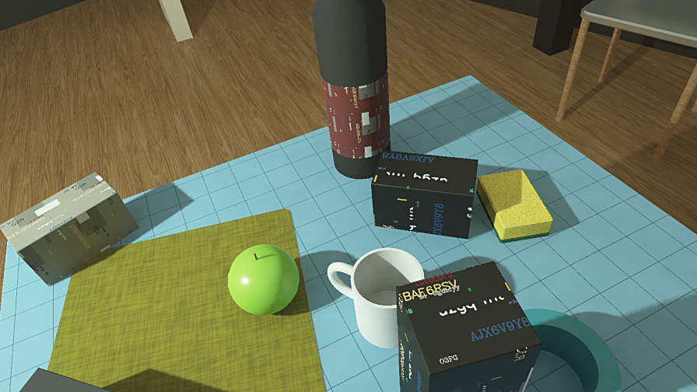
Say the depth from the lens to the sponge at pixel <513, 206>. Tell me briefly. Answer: Its depth is about 22.5in.
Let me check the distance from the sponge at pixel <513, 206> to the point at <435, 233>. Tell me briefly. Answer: They're about 4.0in apart.
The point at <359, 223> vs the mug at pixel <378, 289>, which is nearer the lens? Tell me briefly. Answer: The mug at pixel <378, 289> is closest.
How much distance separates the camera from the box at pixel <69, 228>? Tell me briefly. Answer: It's 22.7in away.
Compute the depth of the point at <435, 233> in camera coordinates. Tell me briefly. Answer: 23.2in from the camera.
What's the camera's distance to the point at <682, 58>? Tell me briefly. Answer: About 84.9in.
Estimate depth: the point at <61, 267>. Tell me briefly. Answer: 23.3in.
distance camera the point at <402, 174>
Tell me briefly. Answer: I'd say 22.2in.
